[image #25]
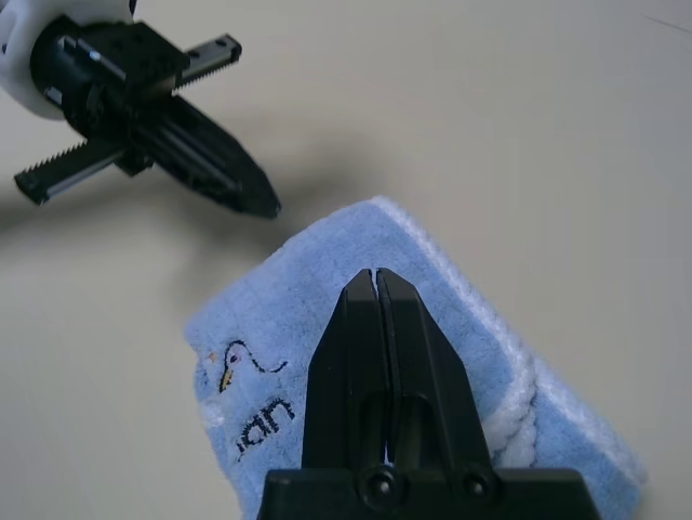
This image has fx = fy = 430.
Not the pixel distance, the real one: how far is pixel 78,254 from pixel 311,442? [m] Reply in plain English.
The estimated distance from pixel 311,442 to pixel 78,254 is 0.269 m.
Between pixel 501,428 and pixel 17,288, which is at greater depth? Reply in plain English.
Between pixel 501,428 and pixel 17,288, the more distant from the lens is pixel 17,288.
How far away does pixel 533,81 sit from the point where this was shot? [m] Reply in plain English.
The camera is separated from pixel 533,81 by 0.292 m.
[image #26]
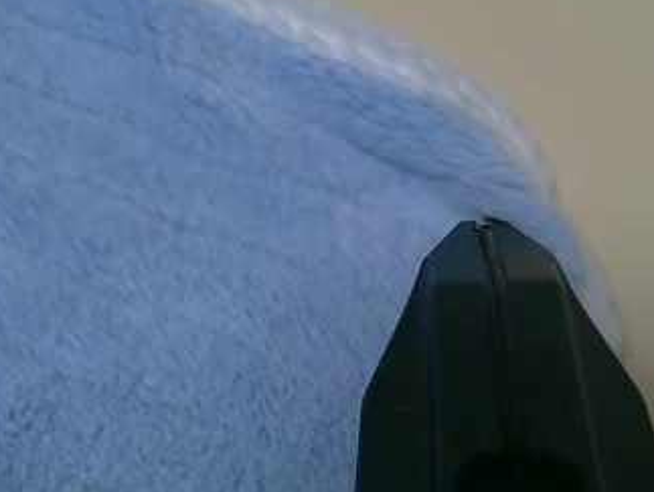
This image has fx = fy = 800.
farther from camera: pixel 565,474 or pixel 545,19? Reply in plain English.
Measured from the camera, the farther of pixel 565,474 and pixel 545,19 is pixel 545,19.
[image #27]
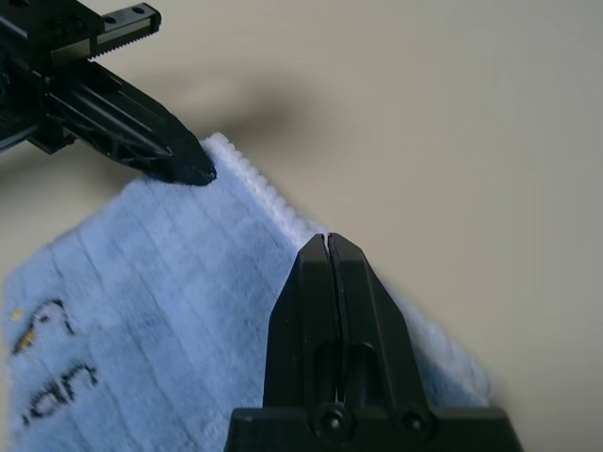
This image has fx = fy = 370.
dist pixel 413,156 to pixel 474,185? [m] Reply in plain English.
The distance separating pixel 413,156 and pixel 474,185 is roughly 0.034 m.
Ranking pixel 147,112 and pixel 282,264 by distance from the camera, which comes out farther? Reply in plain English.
In this photo, of pixel 147,112 and pixel 282,264, the more distant one is pixel 147,112.
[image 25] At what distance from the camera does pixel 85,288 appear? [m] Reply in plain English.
Seen from the camera, pixel 85,288 lies at a depth of 0.265 m.
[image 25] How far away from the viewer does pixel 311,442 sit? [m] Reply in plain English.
From where the picture was taken, pixel 311,442 is about 0.075 m away.
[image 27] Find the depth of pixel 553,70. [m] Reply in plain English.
The estimated depth of pixel 553,70 from the camera is 0.203 m.
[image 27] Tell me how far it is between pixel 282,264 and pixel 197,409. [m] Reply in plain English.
As the crow flies, pixel 282,264 to pixel 197,409 is 0.063 m.
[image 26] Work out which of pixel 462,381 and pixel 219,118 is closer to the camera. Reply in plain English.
Out of pixel 462,381 and pixel 219,118, closest to the camera is pixel 462,381.
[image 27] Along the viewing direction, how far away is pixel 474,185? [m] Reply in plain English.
The depth of pixel 474,185 is 0.184 m.
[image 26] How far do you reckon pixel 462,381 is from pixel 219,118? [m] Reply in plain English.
The vector from pixel 462,381 to pixel 219,118 has a length of 0.067 m.
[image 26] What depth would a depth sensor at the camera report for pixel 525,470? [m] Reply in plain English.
Pixel 525,470 is at a depth of 0.080 m.
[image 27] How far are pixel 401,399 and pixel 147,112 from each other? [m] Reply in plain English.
Measured point to point, pixel 401,399 and pixel 147,112 are 0.165 m apart.
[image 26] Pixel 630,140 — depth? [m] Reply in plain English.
The camera sees pixel 630,140 at a depth of 0.152 m.
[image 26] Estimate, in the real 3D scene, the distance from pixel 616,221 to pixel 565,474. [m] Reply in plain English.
Measured in 3D, the distance from pixel 616,221 to pixel 565,474 is 0.082 m.
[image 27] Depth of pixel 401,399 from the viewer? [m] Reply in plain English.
The camera sees pixel 401,399 at a depth of 0.070 m.
